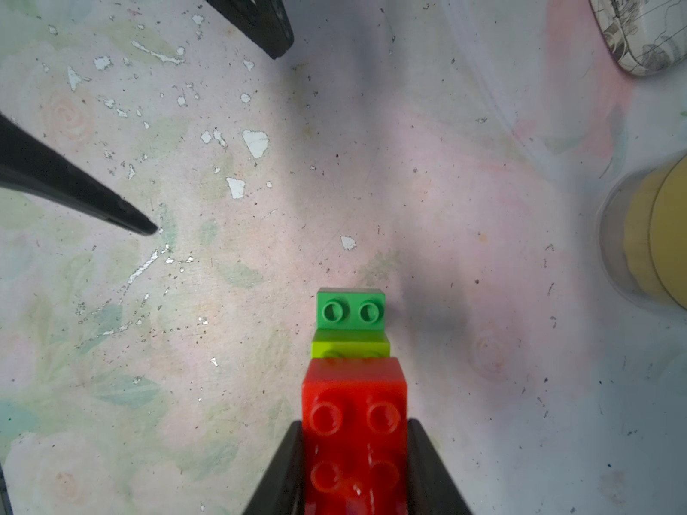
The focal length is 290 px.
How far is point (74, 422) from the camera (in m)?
0.23
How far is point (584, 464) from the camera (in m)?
0.25
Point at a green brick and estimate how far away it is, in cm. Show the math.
Pixel: (351, 310)
Opposite edges: (317, 308), (384, 310)
Size in pixels = sqrt((384 - 317)^2 + (310 - 308)^2) = 67 px
Physical size ≈ 2.5 cm
Depth = focal length * physical size / size in pixels = 290 * 2.5 / 67 = 10.8 cm
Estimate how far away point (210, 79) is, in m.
0.22
